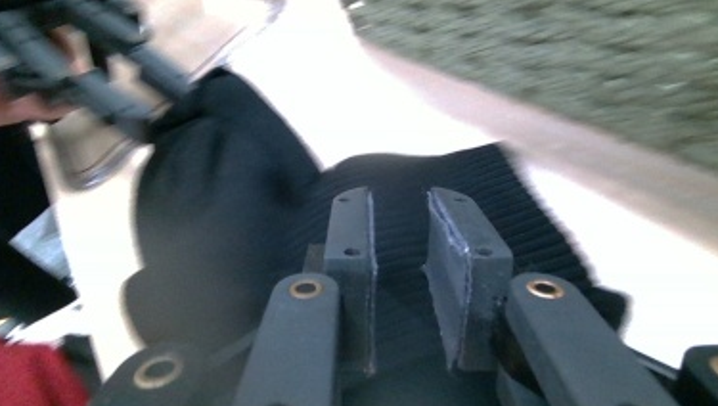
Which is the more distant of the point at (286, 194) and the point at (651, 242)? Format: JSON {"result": "point at (286, 194)"}
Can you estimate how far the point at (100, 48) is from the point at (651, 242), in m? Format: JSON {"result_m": 0.277}
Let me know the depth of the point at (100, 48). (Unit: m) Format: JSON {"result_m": 0.234}
